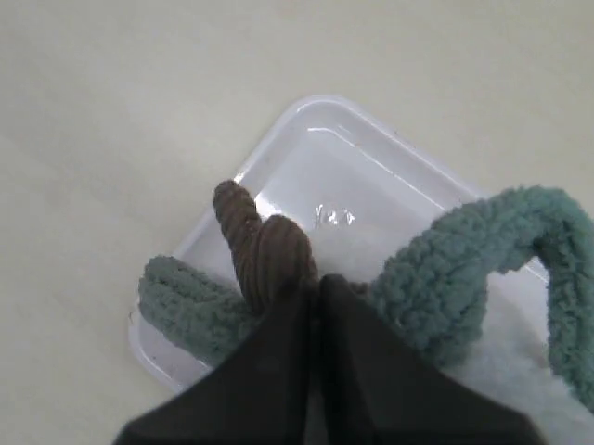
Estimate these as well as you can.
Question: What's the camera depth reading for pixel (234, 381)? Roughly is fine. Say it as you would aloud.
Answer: Sixty-nine millimetres

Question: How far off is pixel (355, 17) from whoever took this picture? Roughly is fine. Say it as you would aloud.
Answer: Two hundred ninety millimetres

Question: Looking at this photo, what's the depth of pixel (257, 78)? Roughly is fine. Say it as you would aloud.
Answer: Two hundred eighty-six millimetres

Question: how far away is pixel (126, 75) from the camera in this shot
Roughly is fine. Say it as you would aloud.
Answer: Two hundred eighty-eight millimetres

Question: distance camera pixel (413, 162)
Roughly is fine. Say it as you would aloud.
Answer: Two hundred seventy-five millimetres

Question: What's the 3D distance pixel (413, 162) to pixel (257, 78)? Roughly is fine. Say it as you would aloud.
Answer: One hundred nine millimetres

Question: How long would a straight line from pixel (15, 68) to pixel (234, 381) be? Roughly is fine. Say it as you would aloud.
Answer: Two hundred ninety-nine millimetres

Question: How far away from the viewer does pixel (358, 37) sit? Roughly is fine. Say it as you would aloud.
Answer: Two hundred eighty-eight millimetres

